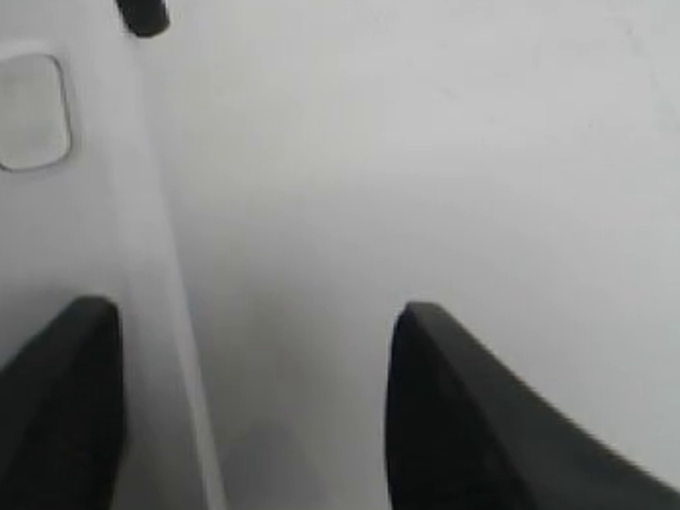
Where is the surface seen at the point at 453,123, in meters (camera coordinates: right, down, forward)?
(0.019, -0.022, 0.162)

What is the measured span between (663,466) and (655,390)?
0.011m

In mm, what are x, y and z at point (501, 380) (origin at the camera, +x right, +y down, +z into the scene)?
(16, 12, 100)

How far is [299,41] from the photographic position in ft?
0.536

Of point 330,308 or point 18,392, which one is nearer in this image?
point 18,392

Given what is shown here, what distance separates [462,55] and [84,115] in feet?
0.218

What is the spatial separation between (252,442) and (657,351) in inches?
2.48

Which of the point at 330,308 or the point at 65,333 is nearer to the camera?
the point at 65,333

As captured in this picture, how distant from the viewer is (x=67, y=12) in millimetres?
137

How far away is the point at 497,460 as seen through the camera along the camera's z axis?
0.276 feet

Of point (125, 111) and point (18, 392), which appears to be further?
point (125, 111)

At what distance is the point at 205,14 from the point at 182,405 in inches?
2.83

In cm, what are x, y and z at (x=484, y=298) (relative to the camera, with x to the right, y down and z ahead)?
(2.2, 0.7, 15.5)

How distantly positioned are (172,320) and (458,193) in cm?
5.5

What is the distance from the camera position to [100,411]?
4.17 inches

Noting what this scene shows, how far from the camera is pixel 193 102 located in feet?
0.525

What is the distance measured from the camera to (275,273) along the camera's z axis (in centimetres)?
15.4

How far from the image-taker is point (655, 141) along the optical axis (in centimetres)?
16.3

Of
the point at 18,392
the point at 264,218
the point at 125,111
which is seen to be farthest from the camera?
the point at 264,218

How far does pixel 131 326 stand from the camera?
0.128m

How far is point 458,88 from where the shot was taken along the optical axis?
0.534 feet

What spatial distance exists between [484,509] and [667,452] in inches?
2.94

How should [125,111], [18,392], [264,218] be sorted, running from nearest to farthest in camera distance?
[18,392]
[125,111]
[264,218]
